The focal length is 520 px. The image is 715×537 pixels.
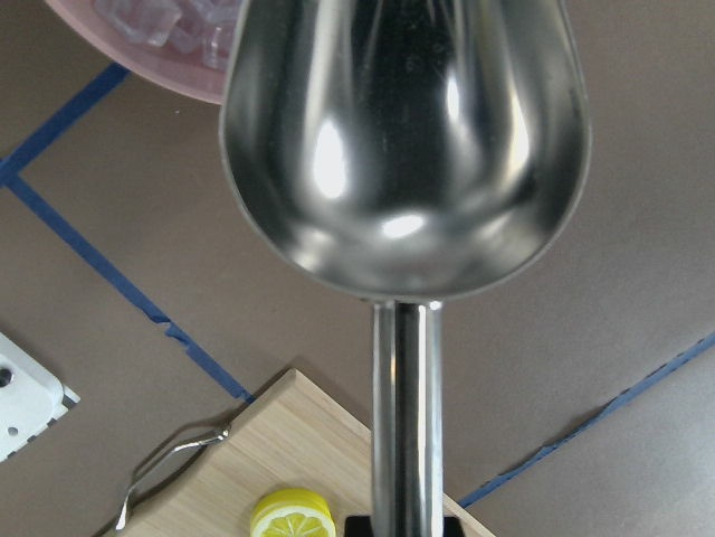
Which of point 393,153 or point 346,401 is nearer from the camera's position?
point 393,153

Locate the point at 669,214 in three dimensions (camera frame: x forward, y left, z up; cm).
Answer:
(35.0, -21.1, 3.6)

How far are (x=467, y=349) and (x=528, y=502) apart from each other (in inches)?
6.35

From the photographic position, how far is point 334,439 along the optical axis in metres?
0.36

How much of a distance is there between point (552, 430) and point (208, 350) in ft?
0.88

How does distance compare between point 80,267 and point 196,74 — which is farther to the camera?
point 80,267

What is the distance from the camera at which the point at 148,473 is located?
0.37 meters

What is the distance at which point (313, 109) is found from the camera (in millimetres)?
114

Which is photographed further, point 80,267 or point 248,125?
point 80,267

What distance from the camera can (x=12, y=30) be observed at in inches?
10.52

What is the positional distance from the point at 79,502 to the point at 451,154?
0.40 m

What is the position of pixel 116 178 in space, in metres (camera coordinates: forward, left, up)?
(0.299, 0.140, 0.051)

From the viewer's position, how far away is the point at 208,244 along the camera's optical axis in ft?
1.05

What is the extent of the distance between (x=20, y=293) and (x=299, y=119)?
0.929 feet

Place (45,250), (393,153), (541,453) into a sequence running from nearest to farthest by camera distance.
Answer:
(393,153)
(45,250)
(541,453)

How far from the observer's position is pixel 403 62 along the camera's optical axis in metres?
0.11

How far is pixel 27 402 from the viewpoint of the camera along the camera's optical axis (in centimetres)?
32.7

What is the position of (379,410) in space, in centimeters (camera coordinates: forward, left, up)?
(11.5, -0.5, -3.2)

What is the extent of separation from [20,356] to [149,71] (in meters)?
0.23

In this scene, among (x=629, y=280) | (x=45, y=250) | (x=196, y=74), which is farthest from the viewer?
(x=629, y=280)

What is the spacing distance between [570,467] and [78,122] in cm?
42.8

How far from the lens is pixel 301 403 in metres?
0.35

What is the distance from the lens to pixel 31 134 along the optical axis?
28.6cm
